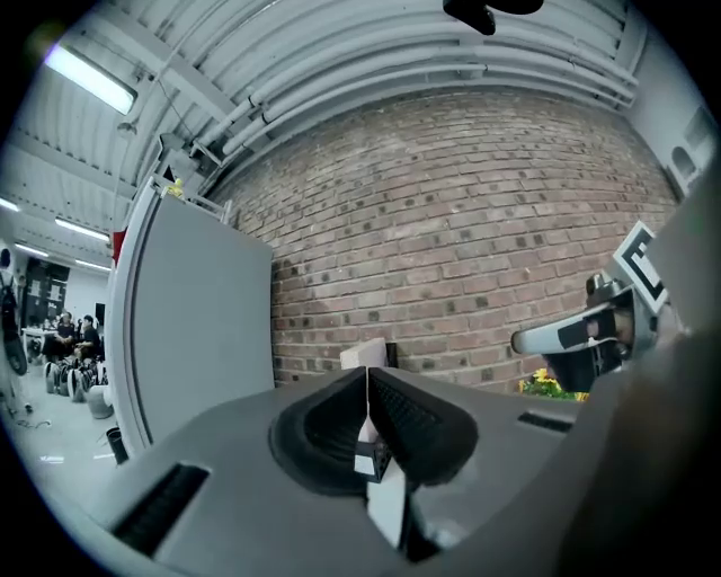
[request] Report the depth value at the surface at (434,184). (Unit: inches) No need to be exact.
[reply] 23 inches.
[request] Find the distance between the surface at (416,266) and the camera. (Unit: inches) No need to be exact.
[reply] 22 inches.
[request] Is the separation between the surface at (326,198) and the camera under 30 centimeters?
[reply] No.
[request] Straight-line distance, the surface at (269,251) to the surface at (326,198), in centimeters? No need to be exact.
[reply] 36 centimeters.
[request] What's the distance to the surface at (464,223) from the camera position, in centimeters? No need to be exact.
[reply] 53 centimeters.
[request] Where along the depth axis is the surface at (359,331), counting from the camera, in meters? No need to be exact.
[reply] 0.60 meters.
